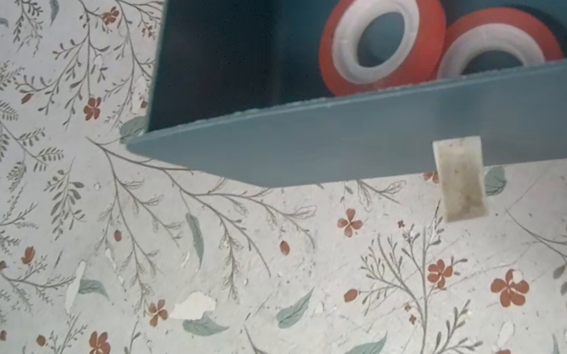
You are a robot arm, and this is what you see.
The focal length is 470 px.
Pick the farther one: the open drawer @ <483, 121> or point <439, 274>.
point <439, 274>
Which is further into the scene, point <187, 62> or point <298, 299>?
point <298, 299>
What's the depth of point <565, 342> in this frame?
0.191m
